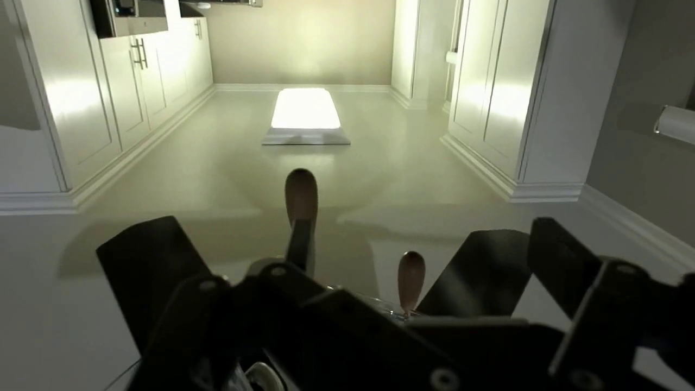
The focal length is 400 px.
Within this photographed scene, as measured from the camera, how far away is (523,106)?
1702mm

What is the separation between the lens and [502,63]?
1901 millimetres

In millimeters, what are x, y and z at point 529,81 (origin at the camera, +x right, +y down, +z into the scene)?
(745, -475, 1650)

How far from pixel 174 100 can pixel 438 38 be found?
7.494 feet

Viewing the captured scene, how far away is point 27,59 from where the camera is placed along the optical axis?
1353 millimetres

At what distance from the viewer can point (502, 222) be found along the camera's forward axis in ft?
5.40

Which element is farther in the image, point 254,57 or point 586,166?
point 254,57

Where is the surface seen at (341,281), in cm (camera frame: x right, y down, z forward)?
(-2.5, 26.5, 123.6)

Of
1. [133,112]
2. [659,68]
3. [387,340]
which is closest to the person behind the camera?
[387,340]

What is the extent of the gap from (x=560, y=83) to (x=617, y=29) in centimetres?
27.2

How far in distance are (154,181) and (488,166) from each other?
5.425ft

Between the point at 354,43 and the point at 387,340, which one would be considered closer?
the point at 387,340

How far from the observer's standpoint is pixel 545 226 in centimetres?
15.0

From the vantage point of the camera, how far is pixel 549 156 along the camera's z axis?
68.52 inches

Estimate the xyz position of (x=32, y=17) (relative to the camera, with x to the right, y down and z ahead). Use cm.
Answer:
(-109.1, -61.4, 137.1)

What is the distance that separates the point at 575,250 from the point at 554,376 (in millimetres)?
68

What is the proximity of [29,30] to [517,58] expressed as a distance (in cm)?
186.6

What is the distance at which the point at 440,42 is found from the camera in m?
3.57

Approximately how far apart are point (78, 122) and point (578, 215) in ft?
6.90

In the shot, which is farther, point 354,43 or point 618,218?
point 354,43

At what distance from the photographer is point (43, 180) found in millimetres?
1508

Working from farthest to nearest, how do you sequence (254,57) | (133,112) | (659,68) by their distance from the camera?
(254,57) > (133,112) > (659,68)

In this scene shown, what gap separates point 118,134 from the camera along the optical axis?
195.9 centimetres
